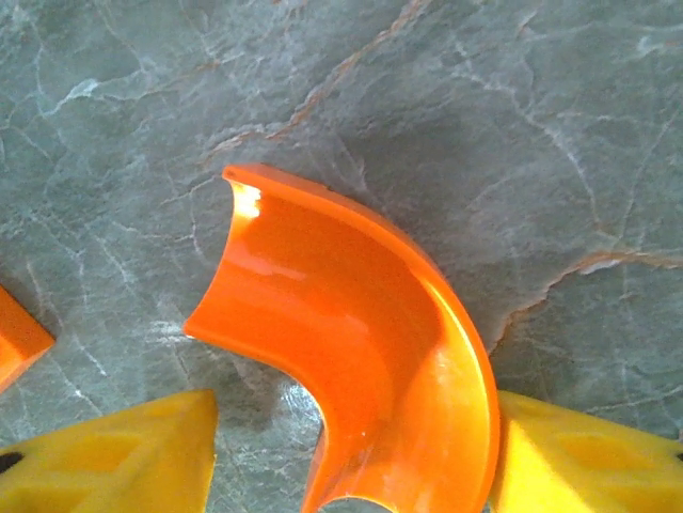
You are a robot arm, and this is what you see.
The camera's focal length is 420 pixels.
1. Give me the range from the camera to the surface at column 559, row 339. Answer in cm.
9
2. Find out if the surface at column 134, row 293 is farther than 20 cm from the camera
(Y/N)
N
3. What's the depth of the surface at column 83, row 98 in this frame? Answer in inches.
3
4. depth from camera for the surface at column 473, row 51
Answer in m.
0.08
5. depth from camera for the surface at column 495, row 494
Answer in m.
0.08
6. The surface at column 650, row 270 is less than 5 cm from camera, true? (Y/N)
N
